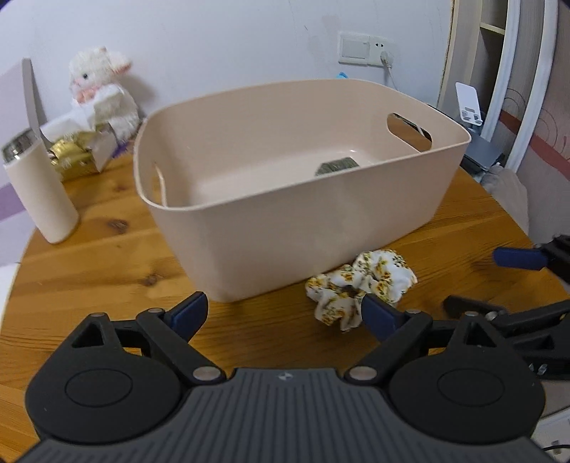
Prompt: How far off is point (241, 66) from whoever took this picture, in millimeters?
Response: It's about 530 mm away.

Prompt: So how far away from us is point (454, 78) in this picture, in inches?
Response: Point (454, 78) sits about 25 in away.

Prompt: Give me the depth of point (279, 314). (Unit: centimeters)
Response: That's 21 cm.

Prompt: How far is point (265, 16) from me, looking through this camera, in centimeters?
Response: Around 45 cm.

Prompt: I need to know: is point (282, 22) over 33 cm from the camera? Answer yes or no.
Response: Yes.

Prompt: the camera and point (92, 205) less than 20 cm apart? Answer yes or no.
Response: No.

